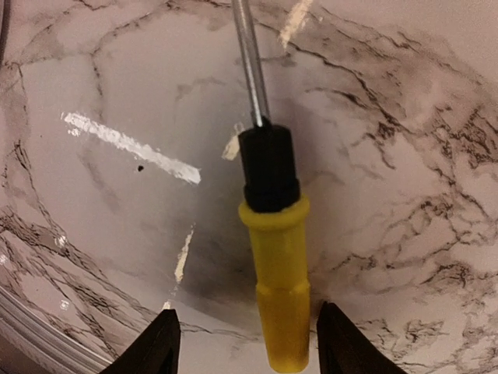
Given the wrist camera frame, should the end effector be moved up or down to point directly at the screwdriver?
Up, toward the screwdriver.
